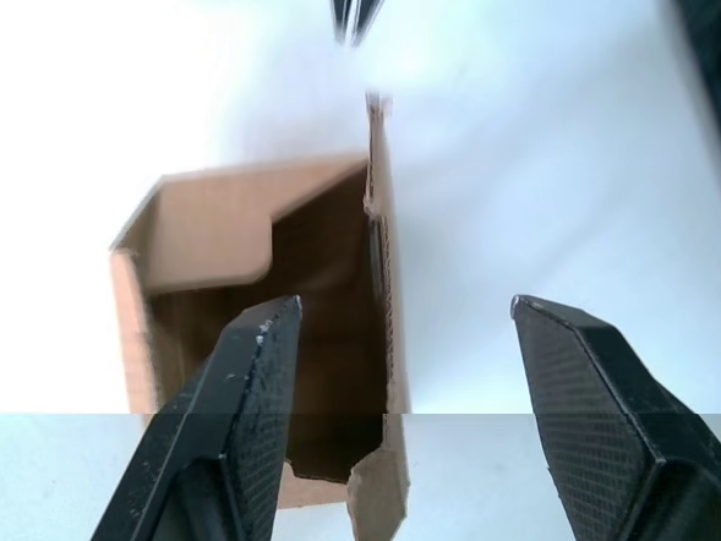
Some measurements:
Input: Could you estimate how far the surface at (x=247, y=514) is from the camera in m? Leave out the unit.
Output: 0.065
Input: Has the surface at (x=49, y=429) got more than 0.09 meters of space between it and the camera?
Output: Yes
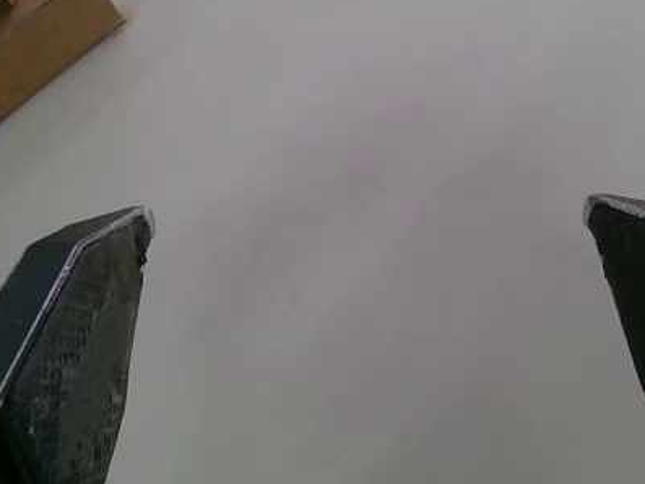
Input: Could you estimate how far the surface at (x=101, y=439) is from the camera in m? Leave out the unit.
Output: 0.078
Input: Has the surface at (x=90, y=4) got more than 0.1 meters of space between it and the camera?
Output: Yes
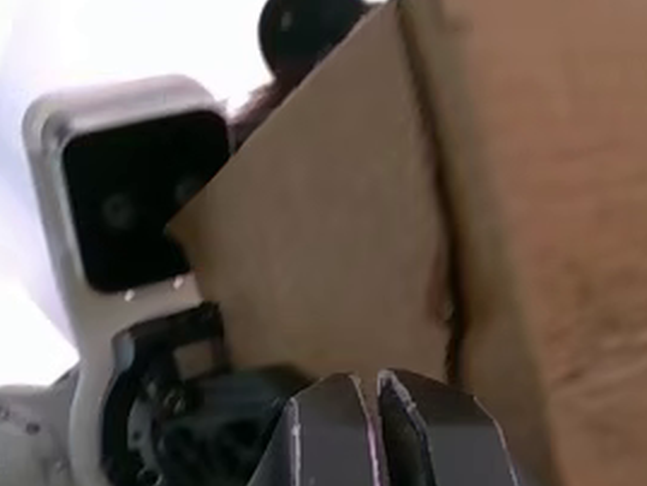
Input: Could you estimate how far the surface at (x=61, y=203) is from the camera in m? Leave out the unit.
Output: 0.220
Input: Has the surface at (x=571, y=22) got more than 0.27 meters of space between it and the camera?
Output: No
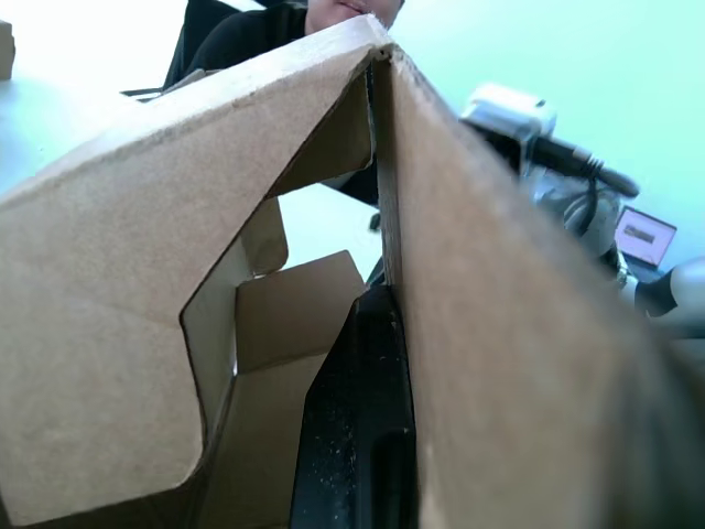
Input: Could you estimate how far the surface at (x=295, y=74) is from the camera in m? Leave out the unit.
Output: 0.051
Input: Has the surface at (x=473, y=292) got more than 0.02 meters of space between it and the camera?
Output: Yes
